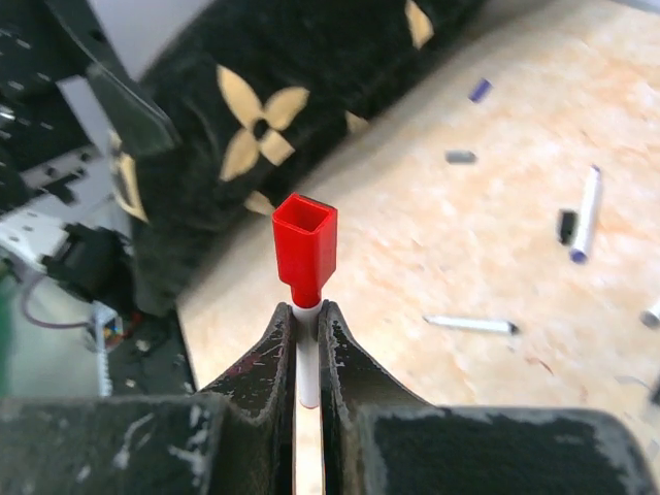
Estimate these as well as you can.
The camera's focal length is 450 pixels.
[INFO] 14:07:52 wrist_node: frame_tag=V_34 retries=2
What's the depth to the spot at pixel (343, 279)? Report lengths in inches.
20.4 inches
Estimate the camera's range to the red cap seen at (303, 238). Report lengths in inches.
4.2 inches
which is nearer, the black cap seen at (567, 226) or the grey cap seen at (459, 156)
the black cap
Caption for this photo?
A gripper holds a white stick with a red, square-ended top above a surface scattered with pens and caps.
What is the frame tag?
The frame tag is V_34.
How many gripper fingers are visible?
Two fingers
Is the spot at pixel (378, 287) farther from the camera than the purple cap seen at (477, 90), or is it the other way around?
the purple cap seen at (477, 90)
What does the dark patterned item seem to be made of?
It seems to be made of soft, plush fabric.
